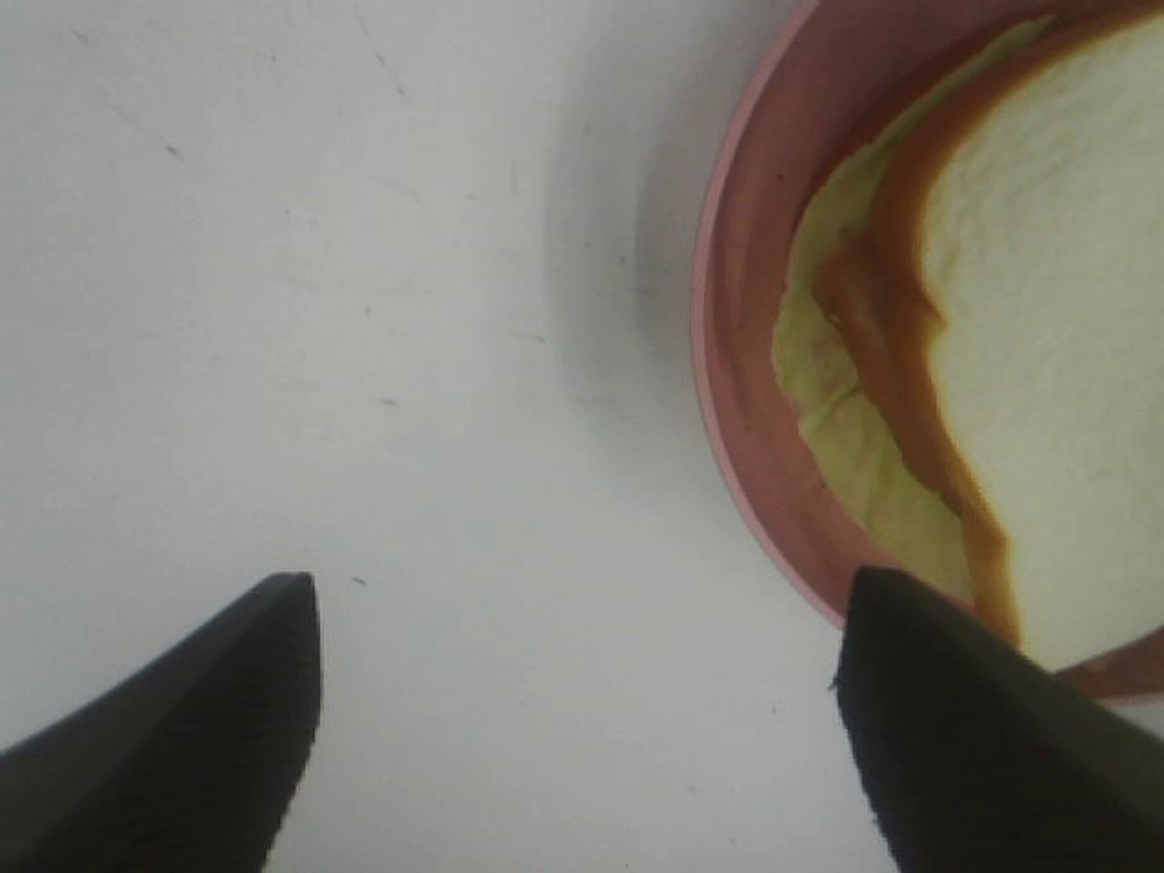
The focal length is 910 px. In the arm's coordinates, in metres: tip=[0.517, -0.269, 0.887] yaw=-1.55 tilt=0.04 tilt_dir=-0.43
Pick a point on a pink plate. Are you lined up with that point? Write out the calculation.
Pink plate: pixel (839, 55)
Spot straight below the gripper: (564, 357)
Error right in the image ≈ 0.064 m
Error up in the image ≈ 0.077 m
Image right, in the arm's axes = (cos(yaw), sin(yaw)) = (cos(-1.55), sin(-1.55)) = (0.021, -1.000)
Image up, in the arm's axes = (-sin(yaw), cos(yaw)) = (1.000, 0.021)
Move = error right × image right + error up × image up = 0.064 × (0.021, -1.000) + 0.077 × (1.000, 0.021) = (0.078, -0.062) m
Target = tip + move = (0.517, -0.269) + (0.078, -0.062) = (0.595, -0.331) m
Length of the move = √(0.078² + (-0.062)²) = 0.100 m
Lined up (within 0.02 m)? 0.100 ≥ 0.02, so no
